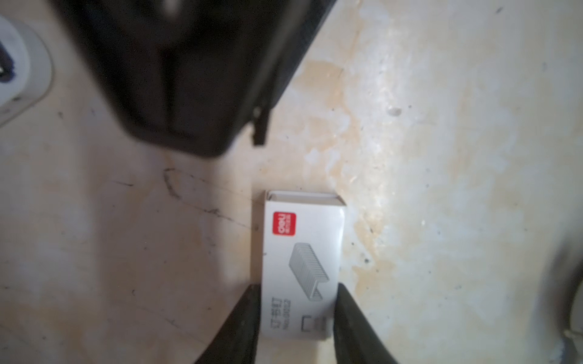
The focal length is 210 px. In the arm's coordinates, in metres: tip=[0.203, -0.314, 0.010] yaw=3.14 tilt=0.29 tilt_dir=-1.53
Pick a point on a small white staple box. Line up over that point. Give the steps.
Small white staple box: at (304, 217)
Going straight down, the gripper lands at: (293, 298)
Gap right in the image ~ 0.004 m
Gap up in the image ~ 0.041 m
Image right, in the arm's axes = (cos(yaw), sin(yaw)) = (cos(3.14), sin(3.14)) = (-1.000, 0.002)
Image up, in the arm's axes = (-sin(yaw), cos(yaw)) = (-0.002, -1.000)
Move = gap right * image right + gap up * image up = 0.004 * (-1.000, 0.002) + 0.041 * (-0.002, -1.000) = (-0.004, -0.041) m
Target = tip + move = (0.203, -0.314) + (-0.004, -0.041) = (0.199, -0.355) m
Length of the move = sqrt((-0.004)**2 + (-0.041)**2) = 0.041 m
Already lined up (within 0.02 m)? 0.041 >= 0.02, so no
